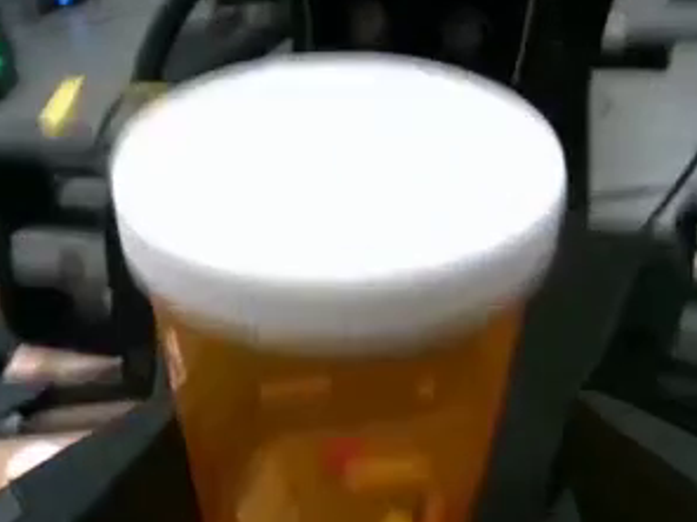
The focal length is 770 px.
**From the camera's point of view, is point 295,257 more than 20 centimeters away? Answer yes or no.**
No

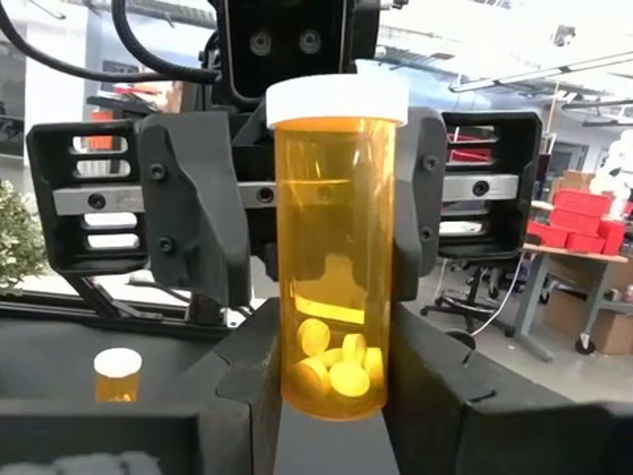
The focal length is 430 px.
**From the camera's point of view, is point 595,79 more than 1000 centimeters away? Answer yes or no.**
No

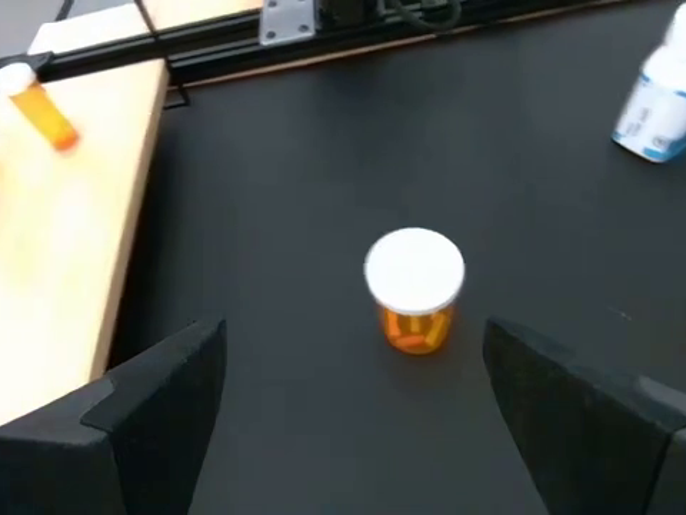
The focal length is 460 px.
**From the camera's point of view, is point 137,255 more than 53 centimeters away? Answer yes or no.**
No

